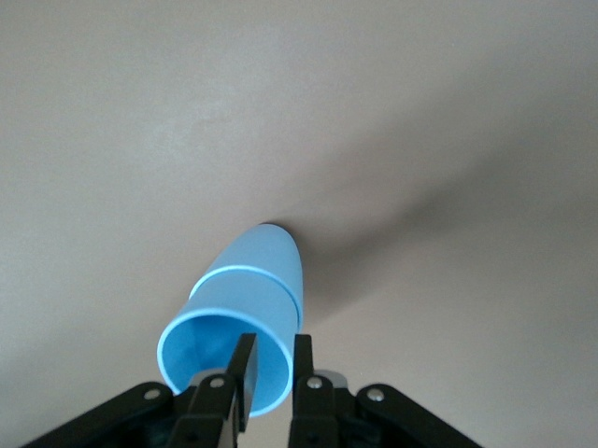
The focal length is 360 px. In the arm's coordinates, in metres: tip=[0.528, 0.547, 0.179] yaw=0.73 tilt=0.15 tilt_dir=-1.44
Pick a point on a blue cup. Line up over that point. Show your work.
Blue cup: pixel (252, 290)
Where the gripper would land: (289, 305)
Offset right in the picture: about -0.017 m
Offset up in the picture: about 0.020 m
Picture right, in the arm's axes = (cos(yaw), sin(yaw)) = (cos(0.73), sin(0.73)) = (0.745, 0.667)
Picture up, in the arm's axes = (-sin(yaw), cos(yaw)) = (-0.667, 0.745)
Move = offset right * picture right + offset up * picture up = -0.017 * (0.745, 0.667) + 0.020 * (-0.667, 0.745) = (-0.026, 0.004) m
Goal = tip + move = (0.528, 0.547) + (-0.026, 0.004) = (0.502, 0.551) m
Length of the move = sqrt((-0.026)^2 + 0.004^2) = 0.026 m
Lined up already (within 0.02 m)? 0.026 >= 0.02, so no
